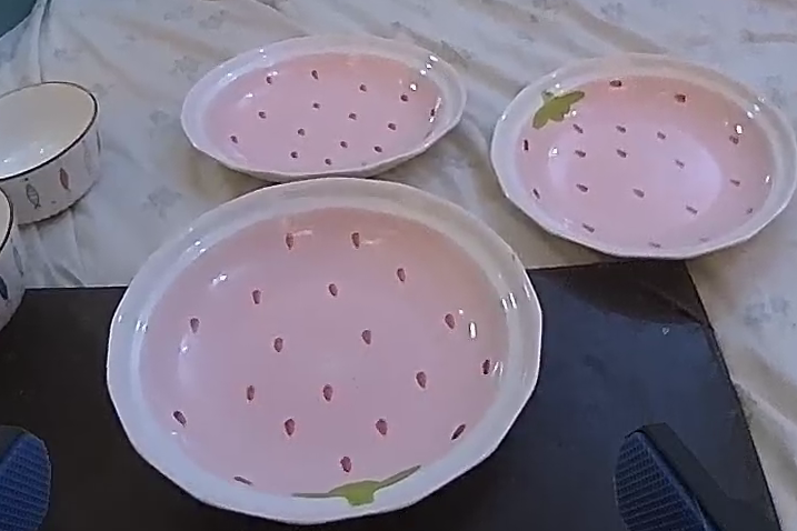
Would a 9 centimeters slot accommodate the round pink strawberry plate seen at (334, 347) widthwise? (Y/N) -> N
